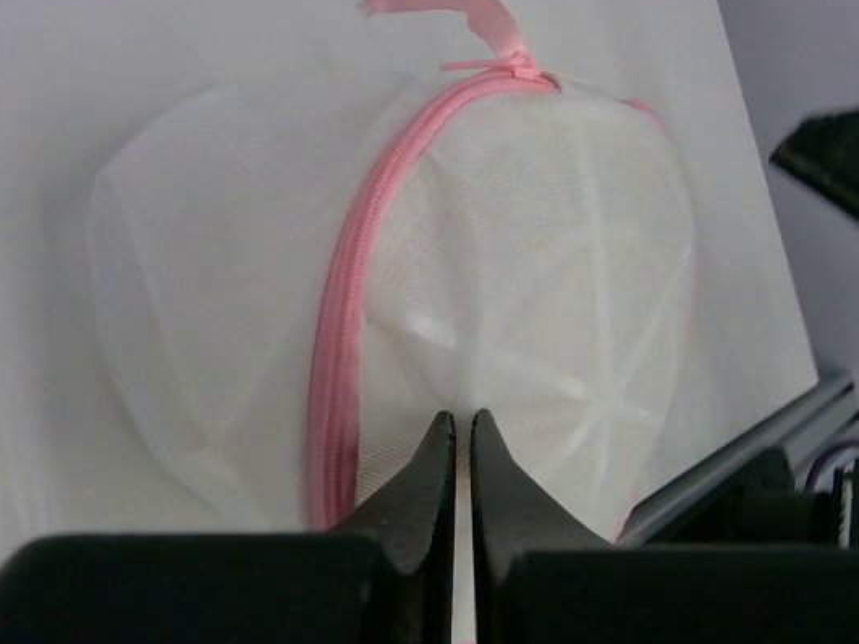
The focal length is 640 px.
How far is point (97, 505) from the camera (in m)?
0.199
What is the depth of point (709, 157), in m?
0.521
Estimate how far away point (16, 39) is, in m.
0.206
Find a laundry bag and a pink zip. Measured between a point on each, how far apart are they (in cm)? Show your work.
Laundry bag: pixel (337, 282), depth: about 12.9 cm
Pink zip: pixel (334, 403), depth: about 13.1 cm
Offset across the image: about 2.5 cm
Depth offset = 13.1 - 12.9 = 0.2 cm
Total distance = sqrt(offset across the image^2 + depth offset^2) = sqrt(2.5^2 + 0.2^2) = 2.5 cm
